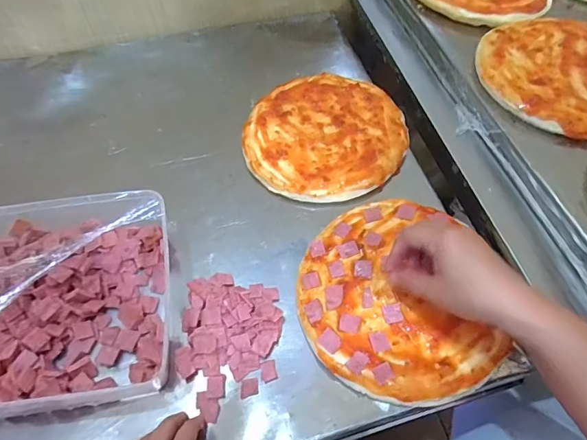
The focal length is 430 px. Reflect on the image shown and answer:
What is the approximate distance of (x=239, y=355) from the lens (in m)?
0.413

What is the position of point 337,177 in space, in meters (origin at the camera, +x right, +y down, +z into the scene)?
(0.051, -0.049, 0.498)

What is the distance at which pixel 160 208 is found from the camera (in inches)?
17.00

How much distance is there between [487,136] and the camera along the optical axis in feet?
1.609

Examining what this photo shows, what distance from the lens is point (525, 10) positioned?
1.829 ft

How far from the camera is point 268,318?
42.1cm

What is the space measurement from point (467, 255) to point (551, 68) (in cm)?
30.5

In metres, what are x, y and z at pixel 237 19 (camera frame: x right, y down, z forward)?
(-0.088, -0.316, 0.687)

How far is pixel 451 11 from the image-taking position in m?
0.563

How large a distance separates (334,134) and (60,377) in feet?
1.245

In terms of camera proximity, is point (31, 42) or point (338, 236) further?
point (31, 42)

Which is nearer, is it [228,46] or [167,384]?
[167,384]

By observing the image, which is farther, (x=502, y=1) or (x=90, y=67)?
(x=90, y=67)

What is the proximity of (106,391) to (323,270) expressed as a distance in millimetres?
230

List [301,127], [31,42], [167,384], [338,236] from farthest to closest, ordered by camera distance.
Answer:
[31,42]
[301,127]
[338,236]
[167,384]

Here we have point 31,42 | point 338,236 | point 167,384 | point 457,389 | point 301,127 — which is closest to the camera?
point 457,389

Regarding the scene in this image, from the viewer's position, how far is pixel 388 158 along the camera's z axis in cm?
50.5

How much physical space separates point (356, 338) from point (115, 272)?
0.836 ft

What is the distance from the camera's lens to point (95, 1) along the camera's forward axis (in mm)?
611

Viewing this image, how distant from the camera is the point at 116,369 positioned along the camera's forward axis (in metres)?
0.420

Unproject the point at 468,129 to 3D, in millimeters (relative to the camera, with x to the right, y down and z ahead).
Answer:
(210, -108, 510)

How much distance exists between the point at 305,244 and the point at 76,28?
470 mm

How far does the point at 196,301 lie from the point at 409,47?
0.449m
